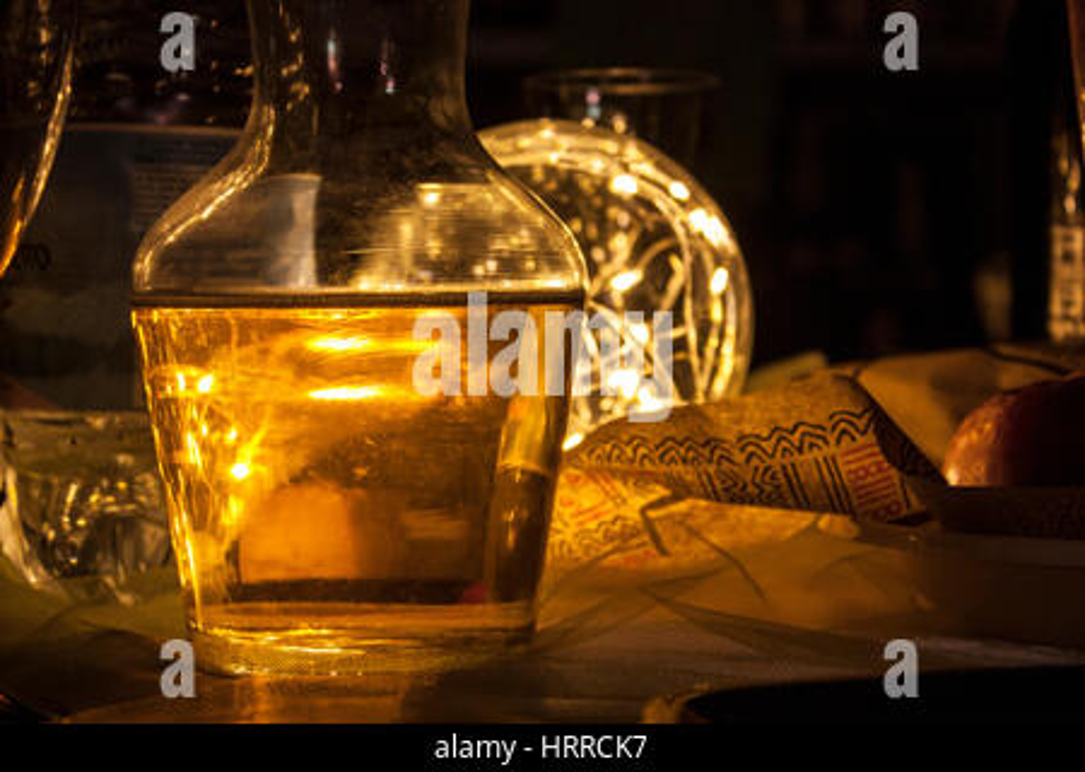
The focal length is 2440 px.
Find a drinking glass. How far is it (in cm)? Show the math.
Position in the image: (628, 102)
Endpoints: (524, 88), (702, 114)
Apparent span = √((702 - 524)² + (114 - 88)²) = 180 px
True span ≈ 6.7 cm
Distance from the camera = focal length · true span / apparent span = 2440 · 6.7 / 180 = 90.8 cm
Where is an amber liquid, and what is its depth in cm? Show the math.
Position in the image: (343, 486)
Endpoints: (145, 370), (531, 592)
Apparent span = √((531 - 145)² + (592 - 370)²) = 445 px
True span ≈ 11.9 cm
Distance from the camera = focal length · true span / apparent span = 2440 · 11.9 / 445 = 65.2 cm
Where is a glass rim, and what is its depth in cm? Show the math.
Position in the image: (623, 80)
Endpoints: (524, 80), (717, 80)
Apparent span = 717 - 524 = 193 px
True span ≈ 7.1 cm
Distance from the camera = focal length · true span / apparent span = 2440 · 7.1 / 193 = 89.8 cm
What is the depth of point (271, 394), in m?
0.649
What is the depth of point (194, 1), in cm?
82.3
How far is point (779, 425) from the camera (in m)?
0.732
